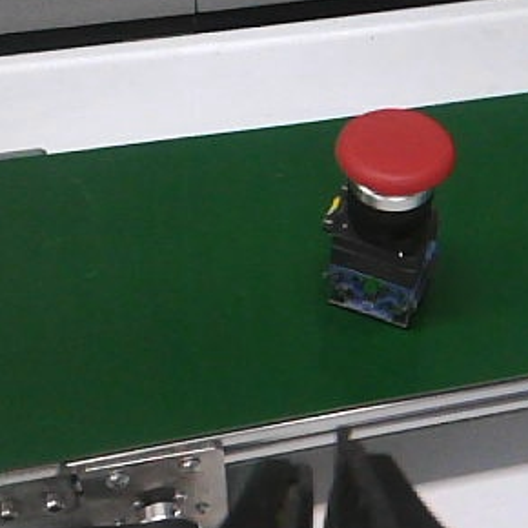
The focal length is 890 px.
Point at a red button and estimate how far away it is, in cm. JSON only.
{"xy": [397, 152], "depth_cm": 28.3}
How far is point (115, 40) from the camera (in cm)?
55.3
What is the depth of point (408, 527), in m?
0.096
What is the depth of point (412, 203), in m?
0.288
